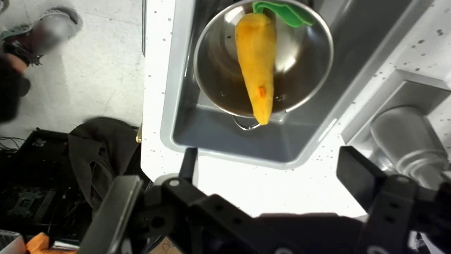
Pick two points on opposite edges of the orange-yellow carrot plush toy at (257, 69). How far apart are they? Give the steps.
Physical span ≈ 3.3 cm
Opposite edges: (240, 69), (274, 69)
Span in the image = 274 − 240 = 34 px
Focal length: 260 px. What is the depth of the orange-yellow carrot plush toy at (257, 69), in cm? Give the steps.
Distance from the camera = focal length × physical span ÷ span in the image = 260 × 3.3 ÷ 34 = 25.2 cm
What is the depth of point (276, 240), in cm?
7.4
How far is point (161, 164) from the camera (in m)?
0.354
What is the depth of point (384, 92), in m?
0.262
